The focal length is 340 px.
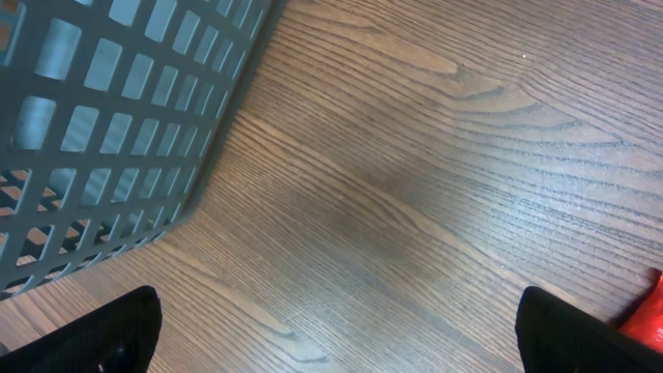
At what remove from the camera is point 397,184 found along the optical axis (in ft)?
0.969

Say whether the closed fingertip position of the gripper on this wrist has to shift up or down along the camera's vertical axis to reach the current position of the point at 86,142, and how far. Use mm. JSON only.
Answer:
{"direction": "up", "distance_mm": 59}

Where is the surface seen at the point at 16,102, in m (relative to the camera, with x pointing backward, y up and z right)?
(-0.147, 0.038, -0.140)

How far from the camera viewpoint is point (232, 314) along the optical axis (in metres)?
0.342

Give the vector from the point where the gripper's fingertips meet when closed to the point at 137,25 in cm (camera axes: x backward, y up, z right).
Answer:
(-8.5, 12.2, -10.5)

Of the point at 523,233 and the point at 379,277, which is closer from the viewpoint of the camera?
the point at 523,233

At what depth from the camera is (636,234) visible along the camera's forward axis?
0.816 ft

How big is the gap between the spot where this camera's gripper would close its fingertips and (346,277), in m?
0.220

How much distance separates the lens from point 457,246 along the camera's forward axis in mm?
283

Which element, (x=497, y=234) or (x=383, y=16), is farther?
(x=383, y=16)

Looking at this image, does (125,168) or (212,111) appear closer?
(125,168)

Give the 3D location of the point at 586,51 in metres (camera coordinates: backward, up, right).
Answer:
(-0.255, 0.105, 0.194)

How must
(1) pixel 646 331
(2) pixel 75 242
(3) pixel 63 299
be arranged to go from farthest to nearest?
(3) pixel 63 299
(1) pixel 646 331
(2) pixel 75 242

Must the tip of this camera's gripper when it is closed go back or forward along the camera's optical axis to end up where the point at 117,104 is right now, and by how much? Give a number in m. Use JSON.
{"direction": "forward", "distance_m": 0.095}

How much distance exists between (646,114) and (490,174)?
115 millimetres

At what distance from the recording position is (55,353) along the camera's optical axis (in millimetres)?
64

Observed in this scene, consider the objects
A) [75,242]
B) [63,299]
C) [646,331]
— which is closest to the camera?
[75,242]

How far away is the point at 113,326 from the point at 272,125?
264 millimetres

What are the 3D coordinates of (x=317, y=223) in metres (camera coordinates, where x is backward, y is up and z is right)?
(-0.316, -0.033, -0.015)

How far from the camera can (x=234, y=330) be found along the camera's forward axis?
0.342 m

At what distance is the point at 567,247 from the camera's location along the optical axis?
261mm

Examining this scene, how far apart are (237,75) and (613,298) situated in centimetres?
35.0

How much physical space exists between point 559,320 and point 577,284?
241 millimetres

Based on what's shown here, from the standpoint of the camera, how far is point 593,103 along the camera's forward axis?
254 mm

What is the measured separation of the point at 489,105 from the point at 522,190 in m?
0.074

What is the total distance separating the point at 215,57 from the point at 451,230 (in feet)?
0.760

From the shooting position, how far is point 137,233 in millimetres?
269
